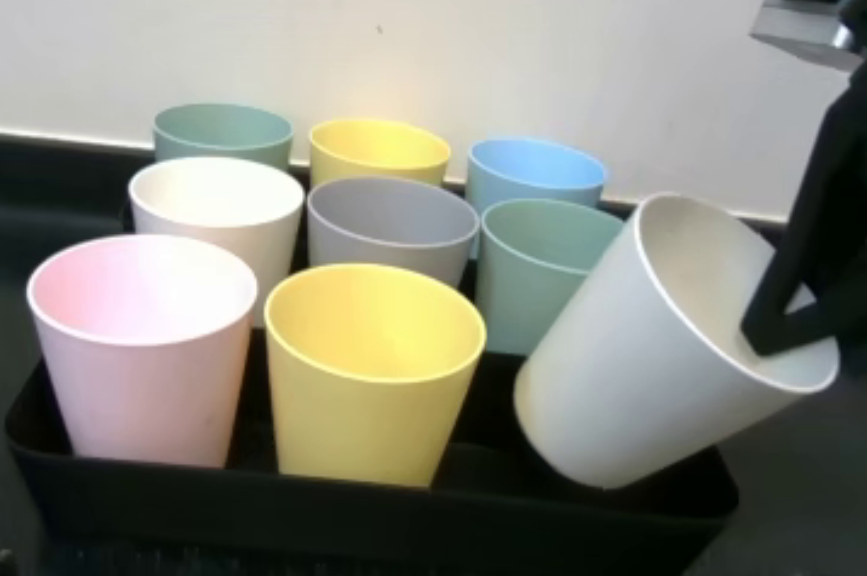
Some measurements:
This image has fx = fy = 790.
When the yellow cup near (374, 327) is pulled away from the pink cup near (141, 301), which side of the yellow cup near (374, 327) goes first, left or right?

Right.

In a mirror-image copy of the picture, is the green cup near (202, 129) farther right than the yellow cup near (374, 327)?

Yes.

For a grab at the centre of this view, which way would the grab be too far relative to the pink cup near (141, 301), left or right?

Right.

